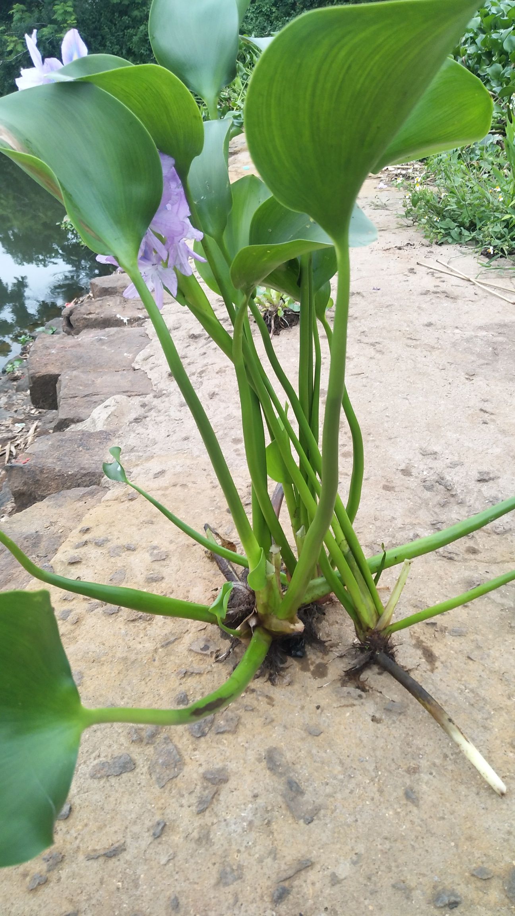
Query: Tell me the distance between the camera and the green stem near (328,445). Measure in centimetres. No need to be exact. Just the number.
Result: 57
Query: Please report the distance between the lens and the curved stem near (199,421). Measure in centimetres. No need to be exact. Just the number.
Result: 65
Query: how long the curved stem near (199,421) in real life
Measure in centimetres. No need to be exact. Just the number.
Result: 26
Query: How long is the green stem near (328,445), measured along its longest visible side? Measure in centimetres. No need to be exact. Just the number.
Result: 27
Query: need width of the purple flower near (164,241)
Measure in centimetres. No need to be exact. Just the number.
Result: 8
